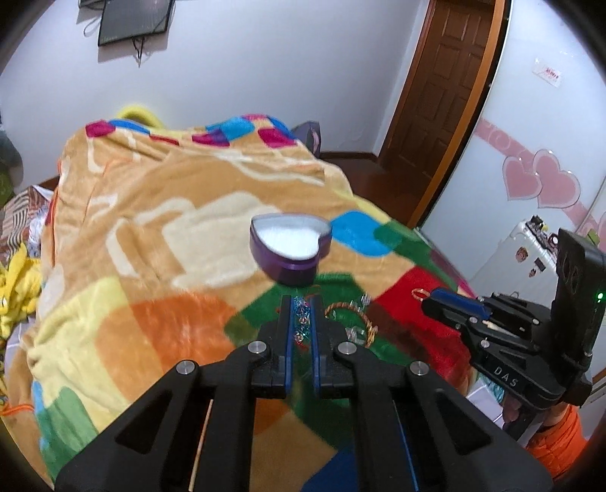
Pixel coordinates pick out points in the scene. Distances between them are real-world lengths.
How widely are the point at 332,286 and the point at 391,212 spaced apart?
4.804 ft

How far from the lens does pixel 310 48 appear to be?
3.702ft

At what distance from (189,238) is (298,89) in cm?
150.5

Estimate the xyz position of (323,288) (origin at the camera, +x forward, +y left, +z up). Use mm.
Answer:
(251, -22, -48)

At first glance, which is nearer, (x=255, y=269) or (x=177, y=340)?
(x=177, y=340)

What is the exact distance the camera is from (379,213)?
0.419 metres

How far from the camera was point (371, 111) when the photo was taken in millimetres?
1776

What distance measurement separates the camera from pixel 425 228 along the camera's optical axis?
1.239m

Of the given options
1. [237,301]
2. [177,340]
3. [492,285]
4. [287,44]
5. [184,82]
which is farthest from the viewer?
[287,44]

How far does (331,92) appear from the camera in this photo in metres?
1.470

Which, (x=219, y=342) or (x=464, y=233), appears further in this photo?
(x=464, y=233)

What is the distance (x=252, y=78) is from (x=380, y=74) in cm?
111.6

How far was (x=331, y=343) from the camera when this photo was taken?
0.083 meters

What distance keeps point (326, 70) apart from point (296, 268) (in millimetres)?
1659

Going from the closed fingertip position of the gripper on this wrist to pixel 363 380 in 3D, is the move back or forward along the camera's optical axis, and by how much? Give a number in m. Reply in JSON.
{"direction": "back", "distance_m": 0.069}

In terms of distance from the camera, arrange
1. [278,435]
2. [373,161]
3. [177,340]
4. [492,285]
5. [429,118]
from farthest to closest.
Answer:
[373,161] > [429,118] > [492,285] > [177,340] > [278,435]

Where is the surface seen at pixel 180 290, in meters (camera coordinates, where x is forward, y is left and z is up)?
(0.201, 0.120, -0.045)

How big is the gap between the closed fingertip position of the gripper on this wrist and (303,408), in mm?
92

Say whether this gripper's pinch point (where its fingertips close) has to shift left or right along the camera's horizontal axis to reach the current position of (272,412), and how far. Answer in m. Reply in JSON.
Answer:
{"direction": "left", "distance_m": 0.022}

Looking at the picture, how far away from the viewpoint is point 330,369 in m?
0.071

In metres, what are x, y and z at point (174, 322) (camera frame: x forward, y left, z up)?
(0.174, 0.113, -0.069)

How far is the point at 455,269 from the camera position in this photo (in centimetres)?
110.7

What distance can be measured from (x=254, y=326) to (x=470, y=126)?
1225 millimetres

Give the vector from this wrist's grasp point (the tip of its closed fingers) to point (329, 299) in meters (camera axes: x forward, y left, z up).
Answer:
(0.111, -0.028, -0.024)

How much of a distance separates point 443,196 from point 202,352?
4.263 feet

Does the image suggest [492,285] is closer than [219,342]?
No

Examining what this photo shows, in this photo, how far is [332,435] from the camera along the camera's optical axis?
129 mm
